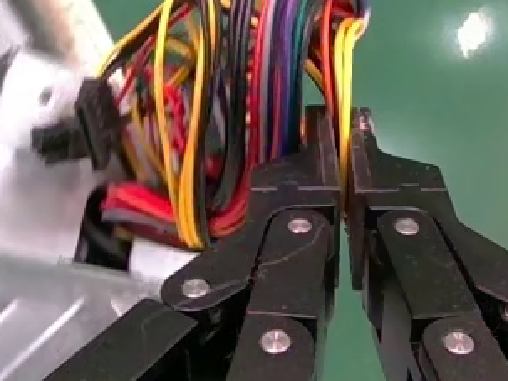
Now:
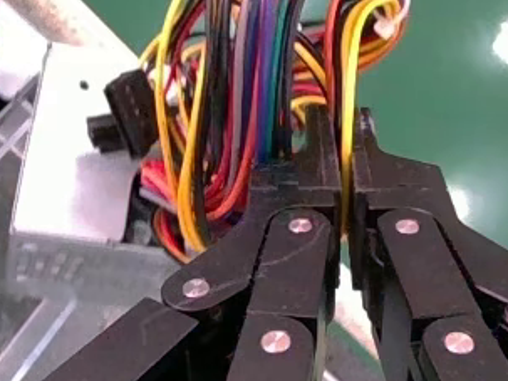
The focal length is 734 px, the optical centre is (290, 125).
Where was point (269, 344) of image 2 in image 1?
on the gripper
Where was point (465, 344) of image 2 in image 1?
on the gripper
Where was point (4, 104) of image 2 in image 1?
out of view
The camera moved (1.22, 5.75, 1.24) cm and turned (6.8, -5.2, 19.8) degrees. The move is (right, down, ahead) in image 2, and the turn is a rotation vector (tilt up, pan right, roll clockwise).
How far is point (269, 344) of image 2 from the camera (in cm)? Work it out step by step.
Match in image 1: it moves with the camera, so can't triangulate
Depth ≈ 9.1 cm
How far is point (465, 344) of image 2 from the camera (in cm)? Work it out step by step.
Match in image 1: it moves with the camera, so can't triangulate
Depth ≈ 8.9 cm
